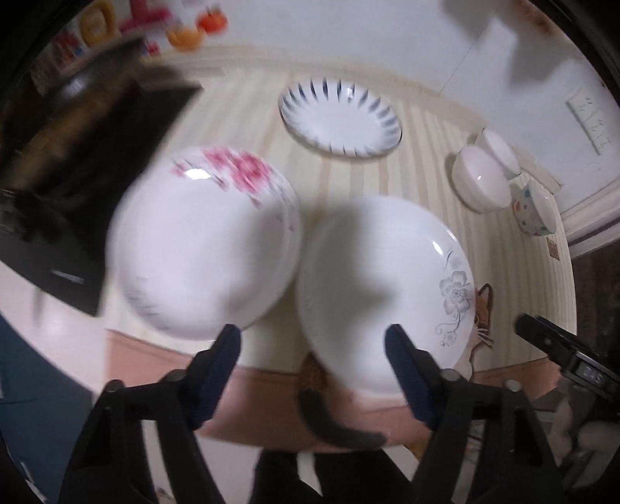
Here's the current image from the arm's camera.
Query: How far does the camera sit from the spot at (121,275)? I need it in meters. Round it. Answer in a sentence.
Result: The camera sees the spot at (121,275) at a depth of 0.19 m.
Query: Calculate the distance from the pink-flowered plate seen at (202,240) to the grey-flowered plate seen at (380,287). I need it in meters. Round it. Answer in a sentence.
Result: The distance of the pink-flowered plate seen at (202,240) from the grey-flowered plate seen at (380,287) is about 0.21 m.
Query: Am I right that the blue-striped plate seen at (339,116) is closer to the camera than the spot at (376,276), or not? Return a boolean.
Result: false
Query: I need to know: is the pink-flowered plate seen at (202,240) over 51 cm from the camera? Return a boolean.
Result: false
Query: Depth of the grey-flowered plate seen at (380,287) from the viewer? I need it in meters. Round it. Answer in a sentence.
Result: The depth of the grey-flowered plate seen at (380,287) is 0.26 m.
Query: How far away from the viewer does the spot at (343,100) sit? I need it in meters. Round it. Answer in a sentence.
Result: From where the picture was taken, the spot at (343,100) is about 0.34 m away.
